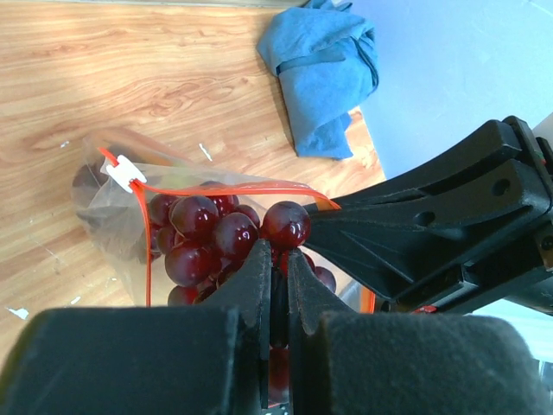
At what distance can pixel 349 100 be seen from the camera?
540 millimetres

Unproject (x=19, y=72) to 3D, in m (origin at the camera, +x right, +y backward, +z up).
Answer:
(-0.245, -0.311, 0.129)

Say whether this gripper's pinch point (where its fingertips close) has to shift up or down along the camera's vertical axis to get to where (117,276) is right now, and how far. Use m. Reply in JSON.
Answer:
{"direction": "down", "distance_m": 0.048}

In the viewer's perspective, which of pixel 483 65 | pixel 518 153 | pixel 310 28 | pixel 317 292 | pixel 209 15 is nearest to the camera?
pixel 317 292

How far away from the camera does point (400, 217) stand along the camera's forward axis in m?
0.162

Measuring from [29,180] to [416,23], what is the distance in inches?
25.16

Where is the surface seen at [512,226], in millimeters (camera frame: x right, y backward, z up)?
(94, -136, -6)

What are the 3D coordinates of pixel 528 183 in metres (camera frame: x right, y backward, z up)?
(0.095, -0.128, 0.010)

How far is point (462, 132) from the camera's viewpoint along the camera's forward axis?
0.627 meters

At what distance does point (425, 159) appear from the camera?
27.33 inches

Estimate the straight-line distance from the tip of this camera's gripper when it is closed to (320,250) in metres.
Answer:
0.054

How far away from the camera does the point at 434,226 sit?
151mm

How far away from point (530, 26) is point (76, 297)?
70.5 cm

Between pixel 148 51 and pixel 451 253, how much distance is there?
0.397m

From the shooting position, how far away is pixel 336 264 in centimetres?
19.9

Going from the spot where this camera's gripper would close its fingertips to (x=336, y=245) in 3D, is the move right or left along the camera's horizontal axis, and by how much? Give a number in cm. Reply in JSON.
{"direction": "right", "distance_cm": 3.2}

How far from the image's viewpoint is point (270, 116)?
1.686ft

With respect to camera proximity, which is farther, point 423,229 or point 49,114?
point 49,114

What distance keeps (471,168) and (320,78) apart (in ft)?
1.302

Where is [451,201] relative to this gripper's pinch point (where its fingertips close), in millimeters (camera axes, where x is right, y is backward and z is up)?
(77, -1, 23)

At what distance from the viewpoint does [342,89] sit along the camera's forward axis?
1.730 feet

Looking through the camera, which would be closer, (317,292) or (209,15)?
(317,292)

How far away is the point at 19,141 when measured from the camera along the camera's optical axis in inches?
11.97

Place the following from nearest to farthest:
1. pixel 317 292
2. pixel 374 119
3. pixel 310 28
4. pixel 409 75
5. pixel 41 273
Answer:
pixel 317 292, pixel 41 273, pixel 310 28, pixel 409 75, pixel 374 119

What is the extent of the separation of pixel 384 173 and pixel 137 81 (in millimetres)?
548

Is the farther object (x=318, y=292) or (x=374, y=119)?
(x=374, y=119)

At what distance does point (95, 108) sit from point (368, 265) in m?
0.322
